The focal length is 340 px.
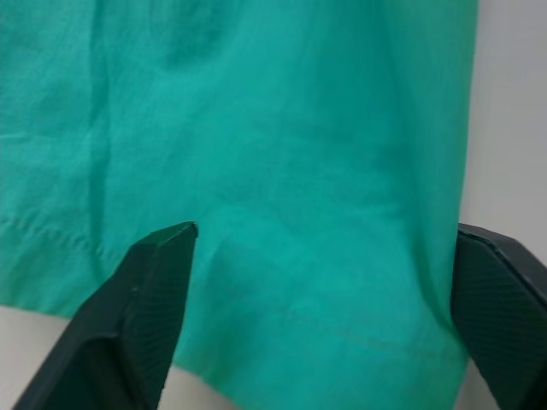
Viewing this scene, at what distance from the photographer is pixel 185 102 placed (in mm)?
111

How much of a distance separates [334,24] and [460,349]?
0.314 ft

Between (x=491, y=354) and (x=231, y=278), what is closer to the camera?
(x=491, y=354)

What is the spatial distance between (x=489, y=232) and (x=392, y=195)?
0.085 ft

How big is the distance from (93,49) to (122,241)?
67mm

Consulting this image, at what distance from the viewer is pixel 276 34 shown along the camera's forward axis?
0.105 meters

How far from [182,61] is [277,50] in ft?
0.106

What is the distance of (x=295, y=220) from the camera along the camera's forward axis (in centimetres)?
10.3

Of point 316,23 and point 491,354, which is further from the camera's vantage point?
point 316,23

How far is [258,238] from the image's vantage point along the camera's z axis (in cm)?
10.4

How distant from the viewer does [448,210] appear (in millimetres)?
84

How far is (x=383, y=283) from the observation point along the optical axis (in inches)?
3.60

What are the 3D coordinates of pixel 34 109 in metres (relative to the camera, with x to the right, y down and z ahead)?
(-0.083, -0.033, 0.117)

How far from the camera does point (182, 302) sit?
8.5 cm

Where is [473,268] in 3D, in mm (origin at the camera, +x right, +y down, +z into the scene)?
(46, 15, 76)

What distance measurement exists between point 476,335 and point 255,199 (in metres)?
0.068

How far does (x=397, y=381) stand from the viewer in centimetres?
8.5

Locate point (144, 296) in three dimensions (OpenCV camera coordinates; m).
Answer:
(-0.024, 0.018, 0.065)

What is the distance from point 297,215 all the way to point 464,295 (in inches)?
1.91

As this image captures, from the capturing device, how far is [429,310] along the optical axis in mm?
86
